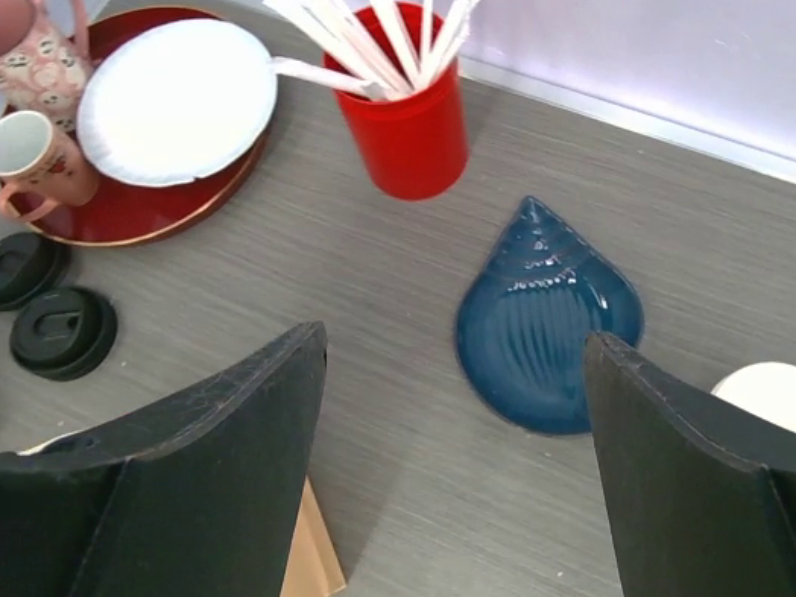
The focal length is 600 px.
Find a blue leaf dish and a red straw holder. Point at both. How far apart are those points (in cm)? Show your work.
Blue leaf dish: pixel (546, 290), depth ~ 53.1 cm
Red straw holder: pixel (410, 138), depth ~ 50.2 cm
Difference across the image ~ 17.5 cm
Depth difference = 53.1 - 50.2 = 2.9 cm
Total distance = sqrt(difference across the image**2 + depth difference**2) = sqrt(17.5**2 + 2.9**2) = 17.7 cm
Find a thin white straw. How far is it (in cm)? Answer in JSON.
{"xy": [397, 38], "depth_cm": 49.7}
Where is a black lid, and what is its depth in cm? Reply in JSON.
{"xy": [23, 263], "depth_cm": 56.4}
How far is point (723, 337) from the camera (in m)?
0.524
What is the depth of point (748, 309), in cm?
53.2
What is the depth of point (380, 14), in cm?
48.4
